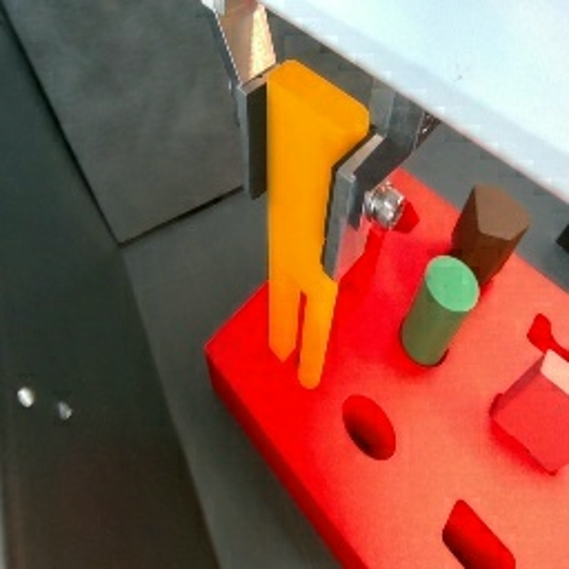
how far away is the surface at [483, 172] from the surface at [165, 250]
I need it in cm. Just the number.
37.7

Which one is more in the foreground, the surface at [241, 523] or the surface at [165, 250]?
surface at [241, 523]

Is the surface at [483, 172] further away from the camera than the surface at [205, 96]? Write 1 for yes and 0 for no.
1

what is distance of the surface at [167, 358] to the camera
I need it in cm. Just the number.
29.4

